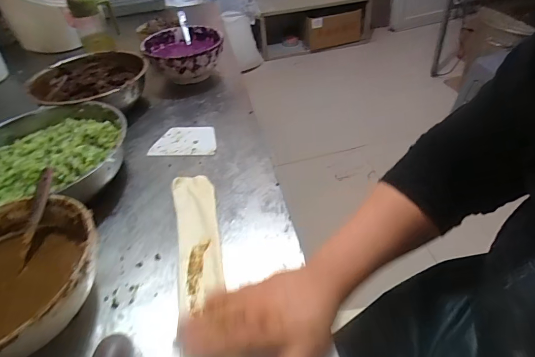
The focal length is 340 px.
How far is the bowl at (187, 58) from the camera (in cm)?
78.6
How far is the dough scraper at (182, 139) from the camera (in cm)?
60.7
